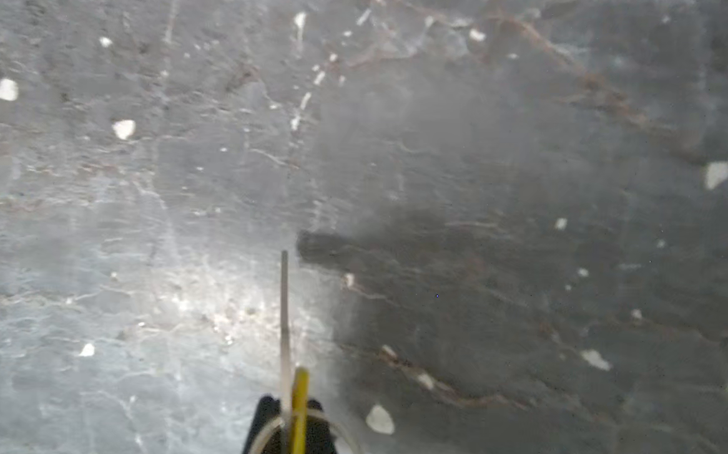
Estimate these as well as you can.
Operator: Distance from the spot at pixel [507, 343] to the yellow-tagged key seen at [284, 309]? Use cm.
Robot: About 5.9 cm.
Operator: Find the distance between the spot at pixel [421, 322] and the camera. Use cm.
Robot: About 12.0 cm.
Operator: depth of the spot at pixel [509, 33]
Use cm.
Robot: About 10.8 cm.
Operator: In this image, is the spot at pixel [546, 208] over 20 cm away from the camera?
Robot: No.
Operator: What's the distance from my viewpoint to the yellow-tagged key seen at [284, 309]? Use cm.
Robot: About 12.4 cm.
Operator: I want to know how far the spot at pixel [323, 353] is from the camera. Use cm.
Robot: About 12.4 cm.
